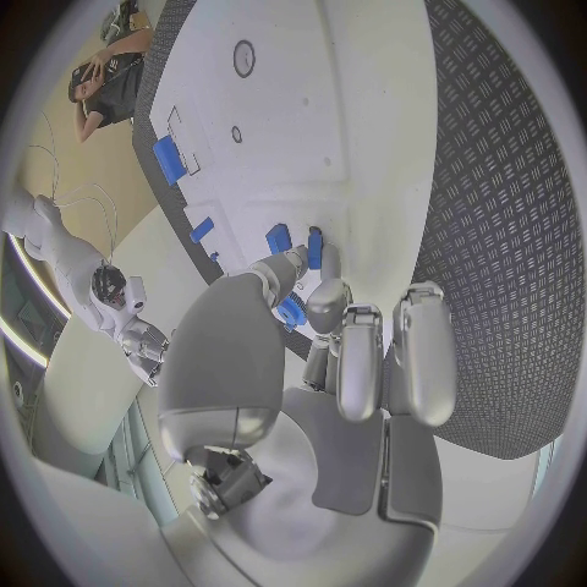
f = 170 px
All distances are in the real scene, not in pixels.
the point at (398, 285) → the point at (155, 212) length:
170.6 centimeters
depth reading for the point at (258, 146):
10.4 centimeters
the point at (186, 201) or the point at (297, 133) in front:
the point at (297, 133)
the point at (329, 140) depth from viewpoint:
7.5 centimeters
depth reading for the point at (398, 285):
11.5 centimeters
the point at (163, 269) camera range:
123.0 centimeters
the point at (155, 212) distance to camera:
106.8 centimeters
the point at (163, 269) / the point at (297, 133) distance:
167.4 centimeters
